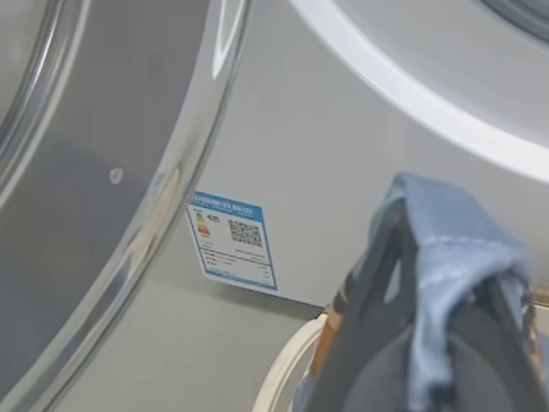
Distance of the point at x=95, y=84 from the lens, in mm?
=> The depth is 221 millimetres.
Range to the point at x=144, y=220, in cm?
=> 19.4 centimetres or so.
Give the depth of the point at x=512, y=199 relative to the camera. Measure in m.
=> I'd estimate 0.383 metres.
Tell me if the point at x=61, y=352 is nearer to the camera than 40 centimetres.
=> yep
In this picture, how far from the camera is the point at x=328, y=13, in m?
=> I'd estimate 0.338 metres.
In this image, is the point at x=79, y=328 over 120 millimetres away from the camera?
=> yep
